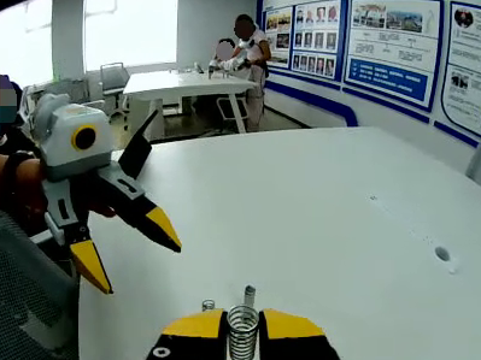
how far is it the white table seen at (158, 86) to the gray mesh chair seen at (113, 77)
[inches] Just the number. 93.4
